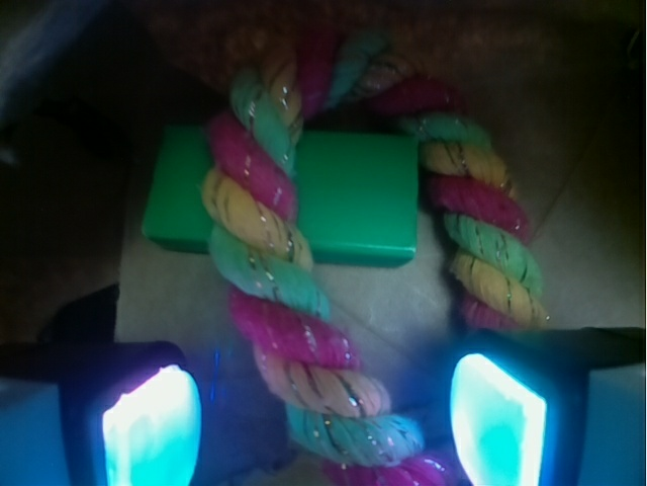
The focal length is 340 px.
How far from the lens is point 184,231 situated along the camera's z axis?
0.079m

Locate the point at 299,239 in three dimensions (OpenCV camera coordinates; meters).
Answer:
(-0.002, -0.002, 0.067)

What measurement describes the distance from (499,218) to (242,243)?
0.055 m

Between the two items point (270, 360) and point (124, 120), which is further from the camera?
point (124, 120)

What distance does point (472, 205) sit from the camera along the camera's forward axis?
0.073 meters

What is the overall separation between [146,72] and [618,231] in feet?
0.453

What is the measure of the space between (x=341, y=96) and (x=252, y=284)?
0.049 metres

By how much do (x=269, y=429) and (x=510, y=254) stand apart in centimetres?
6.9

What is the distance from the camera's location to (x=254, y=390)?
0.082 meters

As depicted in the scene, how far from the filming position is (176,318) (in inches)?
3.47

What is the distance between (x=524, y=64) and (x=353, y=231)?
0.235ft

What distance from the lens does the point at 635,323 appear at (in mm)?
73

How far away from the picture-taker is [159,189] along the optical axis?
0.268ft

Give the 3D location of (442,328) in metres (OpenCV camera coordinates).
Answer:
(0.033, 0.020, 0.080)

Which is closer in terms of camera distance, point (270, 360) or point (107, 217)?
point (270, 360)

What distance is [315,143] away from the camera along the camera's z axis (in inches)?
3.16

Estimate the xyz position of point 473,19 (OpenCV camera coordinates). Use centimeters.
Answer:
(4.3, -5.9, 8.2)

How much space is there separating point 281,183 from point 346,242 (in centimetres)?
2.0

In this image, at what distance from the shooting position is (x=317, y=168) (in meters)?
0.079

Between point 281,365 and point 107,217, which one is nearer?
point 281,365

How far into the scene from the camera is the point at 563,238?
81 mm
